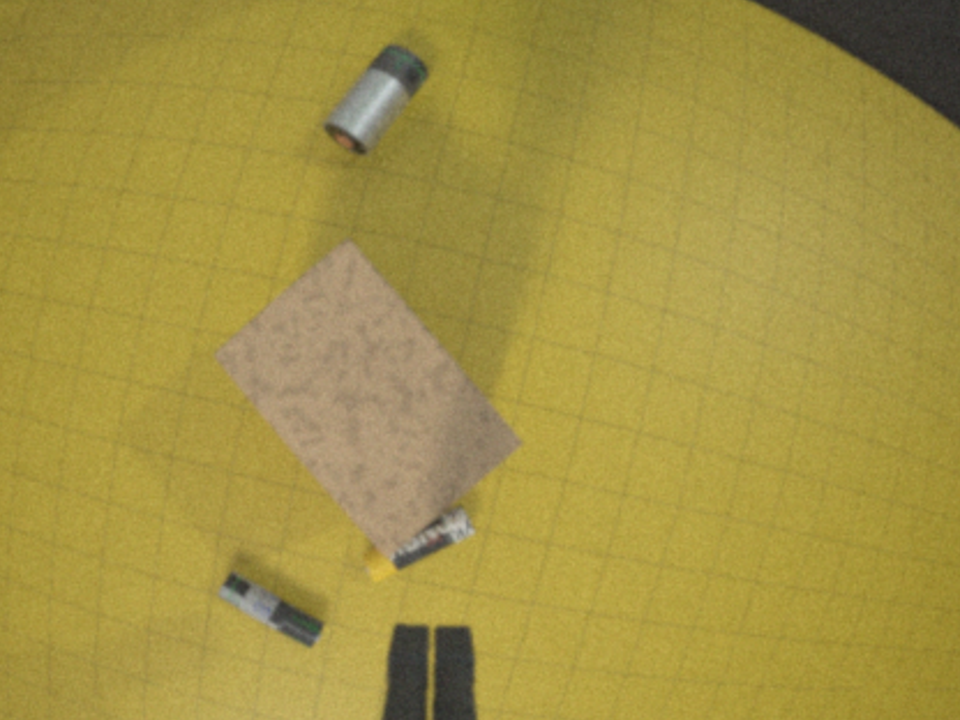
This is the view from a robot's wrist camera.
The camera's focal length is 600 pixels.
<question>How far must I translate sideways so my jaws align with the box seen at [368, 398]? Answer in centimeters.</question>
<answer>2 centimeters left</answer>
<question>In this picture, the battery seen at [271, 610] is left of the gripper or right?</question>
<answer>left</answer>
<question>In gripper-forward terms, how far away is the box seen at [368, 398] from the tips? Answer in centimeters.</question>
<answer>3 centimeters</answer>
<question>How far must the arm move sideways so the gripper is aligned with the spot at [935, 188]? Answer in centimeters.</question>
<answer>33 centimeters right</answer>
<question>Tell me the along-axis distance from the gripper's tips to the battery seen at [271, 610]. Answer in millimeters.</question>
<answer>109 millimeters</answer>
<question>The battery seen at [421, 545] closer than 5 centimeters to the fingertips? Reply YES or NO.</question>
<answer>NO</answer>
